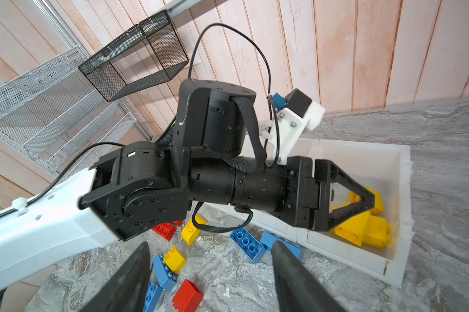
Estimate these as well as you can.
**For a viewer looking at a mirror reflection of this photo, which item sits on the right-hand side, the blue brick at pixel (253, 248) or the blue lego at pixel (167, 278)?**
the blue lego

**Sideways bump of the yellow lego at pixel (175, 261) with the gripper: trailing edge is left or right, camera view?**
right

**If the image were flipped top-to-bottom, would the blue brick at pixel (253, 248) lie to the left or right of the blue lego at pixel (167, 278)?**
right

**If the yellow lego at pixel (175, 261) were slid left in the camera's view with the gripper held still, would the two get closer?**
no

